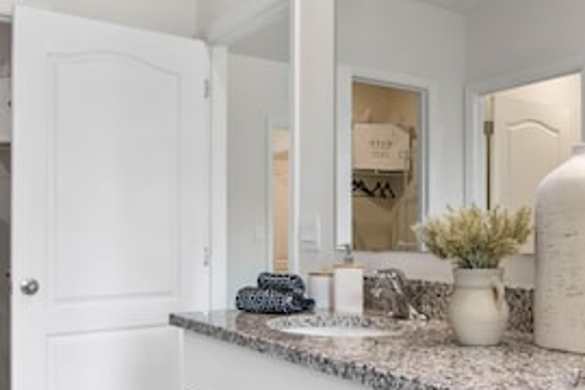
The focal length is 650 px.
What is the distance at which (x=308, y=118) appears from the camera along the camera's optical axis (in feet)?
7.69

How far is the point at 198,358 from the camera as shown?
1720 mm

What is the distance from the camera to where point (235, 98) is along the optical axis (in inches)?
161

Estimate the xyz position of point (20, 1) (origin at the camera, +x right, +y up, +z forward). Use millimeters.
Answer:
(-1102, 792, 2906)

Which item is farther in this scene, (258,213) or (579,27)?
(258,213)

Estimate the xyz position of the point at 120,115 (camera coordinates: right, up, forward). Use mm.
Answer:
(-710, 326, 2886)

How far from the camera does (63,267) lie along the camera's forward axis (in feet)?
8.92

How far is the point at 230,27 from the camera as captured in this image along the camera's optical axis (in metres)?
2.89

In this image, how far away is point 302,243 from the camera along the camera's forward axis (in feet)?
7.79

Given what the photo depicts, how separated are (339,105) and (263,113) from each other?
206 centimetres

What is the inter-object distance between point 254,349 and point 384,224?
0.73 meters

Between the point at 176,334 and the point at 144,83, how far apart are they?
43.8 inches

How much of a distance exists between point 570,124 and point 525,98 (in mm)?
167

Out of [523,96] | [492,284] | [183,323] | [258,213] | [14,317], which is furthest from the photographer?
[258,213]

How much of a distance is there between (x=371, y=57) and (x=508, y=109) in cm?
60

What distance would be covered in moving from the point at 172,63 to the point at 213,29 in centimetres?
24

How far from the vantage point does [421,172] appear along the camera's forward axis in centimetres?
182

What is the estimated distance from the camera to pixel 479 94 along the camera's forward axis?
5.33 ft

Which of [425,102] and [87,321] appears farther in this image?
[87,321]

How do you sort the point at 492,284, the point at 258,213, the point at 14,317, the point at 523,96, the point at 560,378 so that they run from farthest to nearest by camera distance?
the point at 258,213
the point at 14,317
the point at 523,96
the point at 492,284
the point at 560,378

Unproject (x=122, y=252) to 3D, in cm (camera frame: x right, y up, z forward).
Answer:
(-70, -25, 284)

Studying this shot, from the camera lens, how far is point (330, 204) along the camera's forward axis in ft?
7.33

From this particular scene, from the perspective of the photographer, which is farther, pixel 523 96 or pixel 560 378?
pixel 523 96
